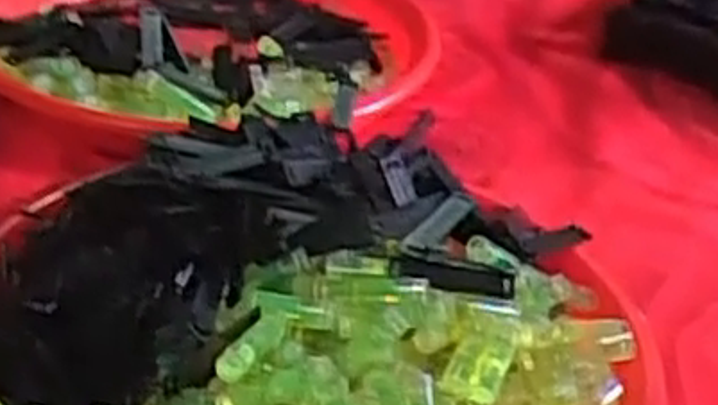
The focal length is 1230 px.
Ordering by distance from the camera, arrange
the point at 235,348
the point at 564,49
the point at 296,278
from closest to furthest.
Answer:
the point at 235,348, the point at 296,278, the point at 564,49

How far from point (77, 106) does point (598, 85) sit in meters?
0.292

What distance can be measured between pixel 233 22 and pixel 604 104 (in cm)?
21.7

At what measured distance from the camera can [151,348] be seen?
1.309ft

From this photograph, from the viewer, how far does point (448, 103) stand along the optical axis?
25.79 inches

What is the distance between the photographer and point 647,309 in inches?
20.68

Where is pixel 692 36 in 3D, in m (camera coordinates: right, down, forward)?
(0.190, -0.095, 0.714)

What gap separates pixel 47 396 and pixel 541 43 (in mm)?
441

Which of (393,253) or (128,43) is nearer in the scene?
(393,253)

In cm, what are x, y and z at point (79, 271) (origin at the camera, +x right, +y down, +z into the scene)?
(-9.7, 2.4, 41.9)

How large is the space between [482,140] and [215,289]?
0.244 m

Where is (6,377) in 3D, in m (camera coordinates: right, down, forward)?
(-0.116, 0.058, 0.398)

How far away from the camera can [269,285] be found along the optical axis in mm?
432

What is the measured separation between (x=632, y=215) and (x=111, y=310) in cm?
27.8

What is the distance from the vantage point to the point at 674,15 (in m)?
0.728

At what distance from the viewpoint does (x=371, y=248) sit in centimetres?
44.9

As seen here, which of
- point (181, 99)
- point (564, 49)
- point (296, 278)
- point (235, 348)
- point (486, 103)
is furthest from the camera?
point (564, 49)

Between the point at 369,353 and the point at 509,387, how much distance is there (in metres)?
0.049

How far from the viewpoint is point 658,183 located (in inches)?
23.83

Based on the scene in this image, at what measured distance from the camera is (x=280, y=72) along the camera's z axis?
1.988 feet

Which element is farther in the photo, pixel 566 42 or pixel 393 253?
pixel 566 42

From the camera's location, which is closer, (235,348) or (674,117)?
(235,348)

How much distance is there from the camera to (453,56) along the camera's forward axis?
2.316 ft
